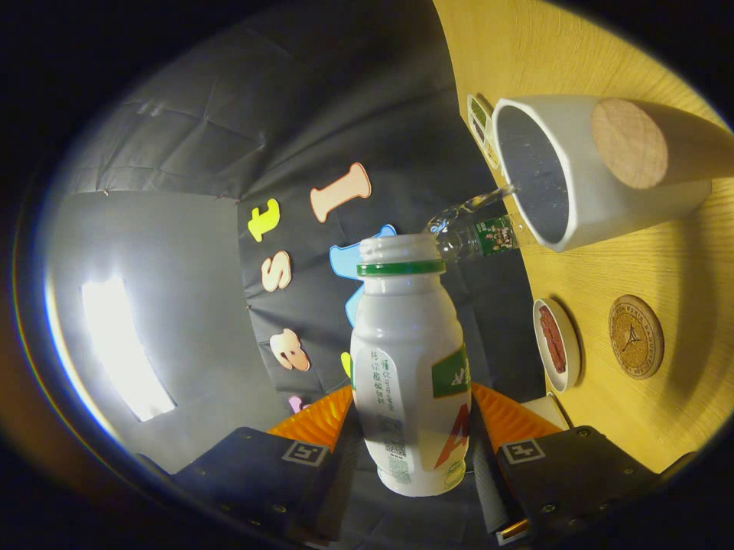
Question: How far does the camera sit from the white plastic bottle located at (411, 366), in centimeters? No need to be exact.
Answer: 9 cm

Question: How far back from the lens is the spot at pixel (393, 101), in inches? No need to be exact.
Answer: 29 in

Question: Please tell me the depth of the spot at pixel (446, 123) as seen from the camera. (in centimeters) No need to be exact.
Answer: 69 cm

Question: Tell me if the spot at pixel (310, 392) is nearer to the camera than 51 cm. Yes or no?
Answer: No

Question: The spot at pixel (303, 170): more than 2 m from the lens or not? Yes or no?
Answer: No

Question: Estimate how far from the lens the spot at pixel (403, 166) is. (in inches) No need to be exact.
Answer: 31 in

